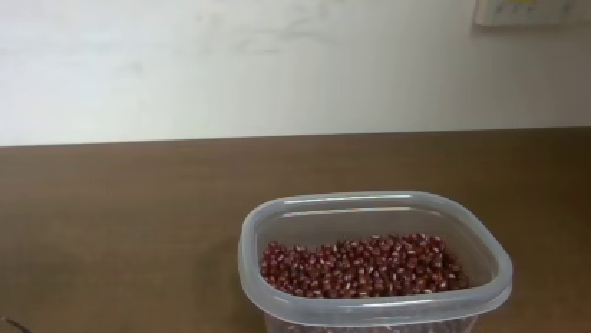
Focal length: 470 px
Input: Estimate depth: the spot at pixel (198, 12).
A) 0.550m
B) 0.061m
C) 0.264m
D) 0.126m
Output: A
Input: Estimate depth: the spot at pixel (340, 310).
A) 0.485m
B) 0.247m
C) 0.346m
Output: B
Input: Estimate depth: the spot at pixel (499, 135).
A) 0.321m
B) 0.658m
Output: B
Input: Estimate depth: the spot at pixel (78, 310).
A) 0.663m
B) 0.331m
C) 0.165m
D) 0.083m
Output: B
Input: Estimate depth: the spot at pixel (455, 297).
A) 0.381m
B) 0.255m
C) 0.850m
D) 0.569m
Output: B
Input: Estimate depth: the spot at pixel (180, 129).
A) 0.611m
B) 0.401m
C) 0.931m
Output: A
